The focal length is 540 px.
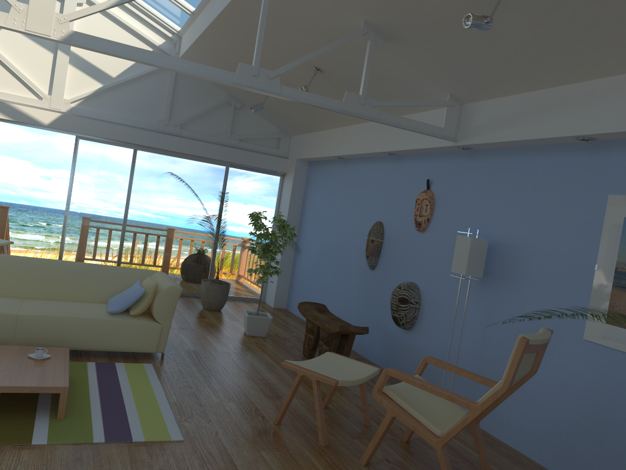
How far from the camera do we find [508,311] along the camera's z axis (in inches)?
161

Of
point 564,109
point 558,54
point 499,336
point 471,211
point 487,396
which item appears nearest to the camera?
point 487,396

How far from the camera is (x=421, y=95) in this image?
4812 mm

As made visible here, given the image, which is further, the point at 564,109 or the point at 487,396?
the point at 564,109

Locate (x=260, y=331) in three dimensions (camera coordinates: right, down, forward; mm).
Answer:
(-580, 1075, 6014)

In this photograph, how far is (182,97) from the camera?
7.54 m

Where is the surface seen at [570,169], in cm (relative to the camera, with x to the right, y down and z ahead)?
(179, -46, 376)

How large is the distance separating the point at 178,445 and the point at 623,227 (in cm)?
297

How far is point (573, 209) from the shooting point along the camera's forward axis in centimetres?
369

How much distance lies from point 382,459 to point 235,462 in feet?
3.08

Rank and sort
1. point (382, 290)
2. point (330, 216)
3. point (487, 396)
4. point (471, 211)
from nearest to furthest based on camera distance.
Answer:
point (487, 396), point (471, 211), point (382, 290), point (330, 216)

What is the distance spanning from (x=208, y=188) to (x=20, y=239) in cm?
733

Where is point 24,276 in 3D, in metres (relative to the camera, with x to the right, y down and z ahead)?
(-2.51, 0.36, 4.71)

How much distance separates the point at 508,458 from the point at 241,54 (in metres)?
4.77

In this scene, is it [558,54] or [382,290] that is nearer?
[558,54]

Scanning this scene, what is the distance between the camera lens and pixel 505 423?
3.99 metres

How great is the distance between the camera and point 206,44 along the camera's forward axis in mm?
6345

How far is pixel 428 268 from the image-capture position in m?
5.05

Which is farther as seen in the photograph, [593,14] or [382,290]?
[382,290]

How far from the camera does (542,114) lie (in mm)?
3785

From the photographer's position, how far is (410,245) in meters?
5.37

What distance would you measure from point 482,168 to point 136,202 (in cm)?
477

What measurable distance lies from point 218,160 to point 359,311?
3155 mm
